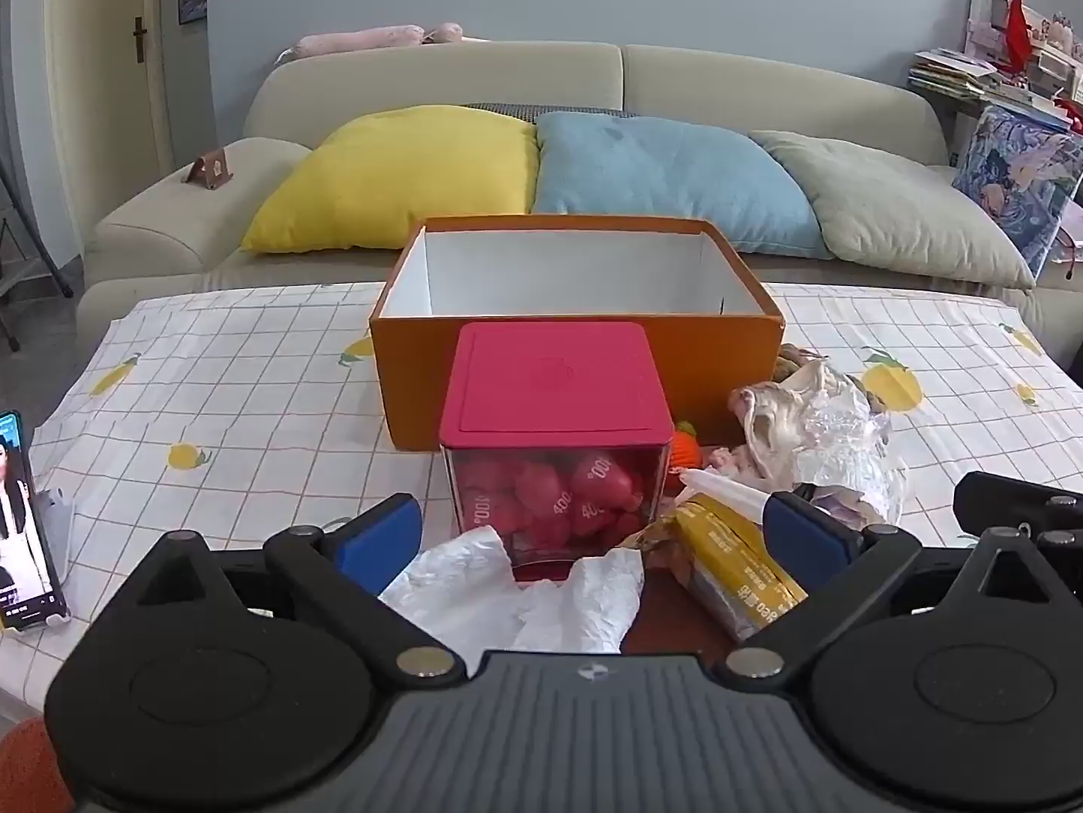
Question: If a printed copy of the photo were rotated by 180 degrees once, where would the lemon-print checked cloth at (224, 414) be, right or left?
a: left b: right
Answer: b

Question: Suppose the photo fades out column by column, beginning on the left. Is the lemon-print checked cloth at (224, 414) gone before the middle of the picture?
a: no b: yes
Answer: b

